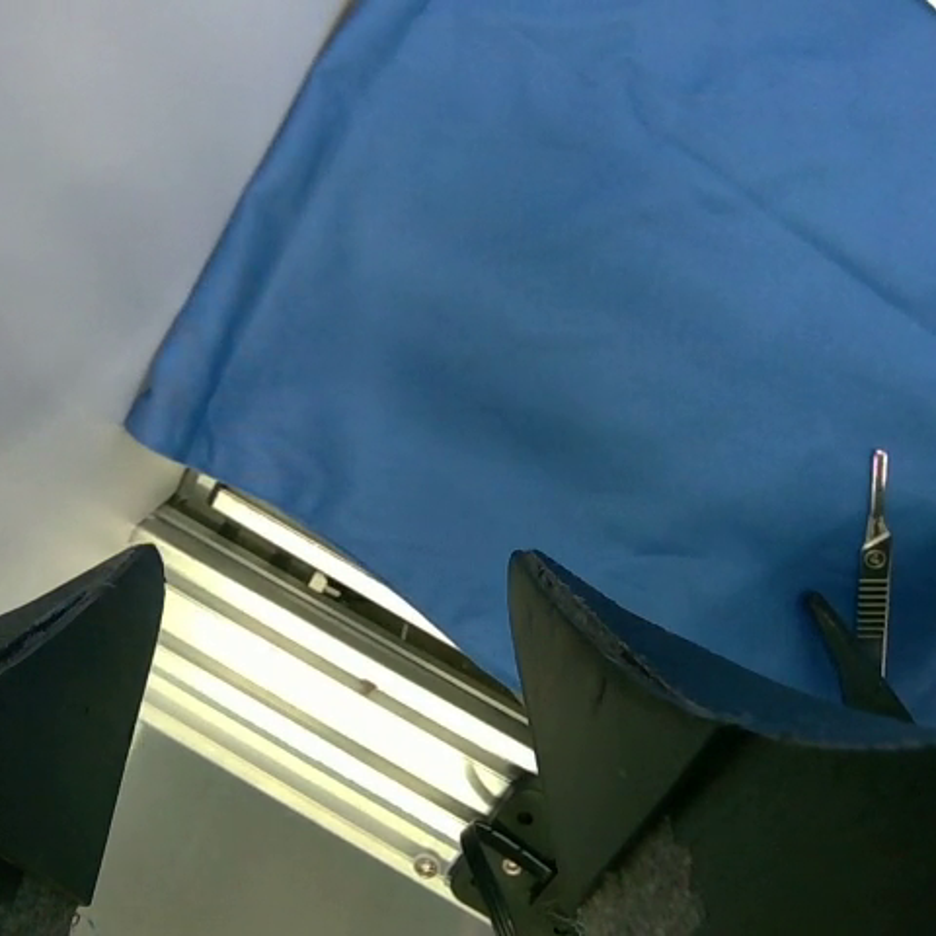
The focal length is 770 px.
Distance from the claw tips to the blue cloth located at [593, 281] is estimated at 16 cm.
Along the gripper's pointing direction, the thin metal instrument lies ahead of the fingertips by 6 cm.
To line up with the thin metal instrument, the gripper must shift right.
